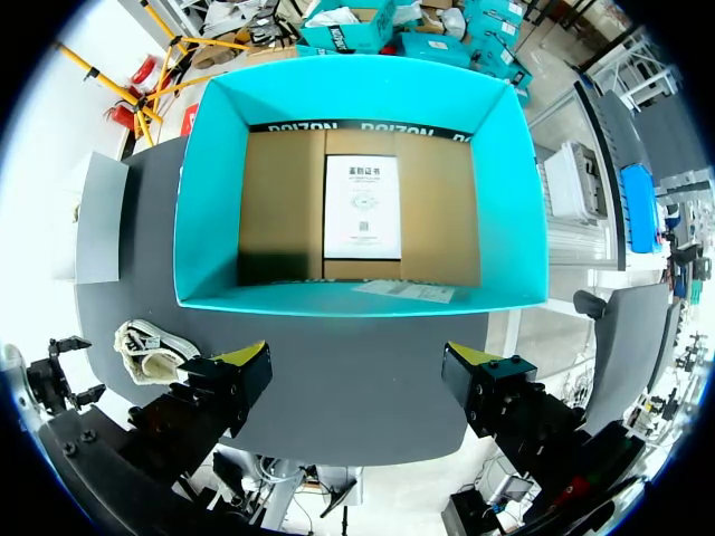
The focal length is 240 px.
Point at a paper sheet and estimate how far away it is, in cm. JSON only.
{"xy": [361, 207], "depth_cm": 34.8}
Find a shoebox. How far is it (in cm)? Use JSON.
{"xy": [207, 190], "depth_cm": 24.1}
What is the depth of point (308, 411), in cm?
35.2
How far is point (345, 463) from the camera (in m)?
0.36
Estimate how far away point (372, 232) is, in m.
0.35
